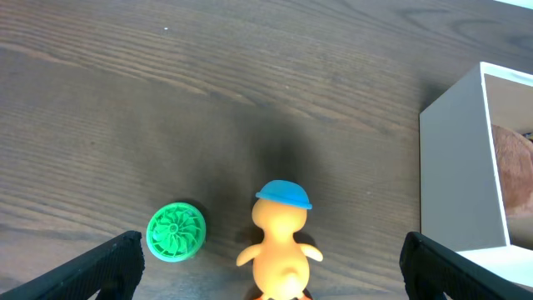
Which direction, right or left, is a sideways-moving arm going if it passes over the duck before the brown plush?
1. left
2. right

2

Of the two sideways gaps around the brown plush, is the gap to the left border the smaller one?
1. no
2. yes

1

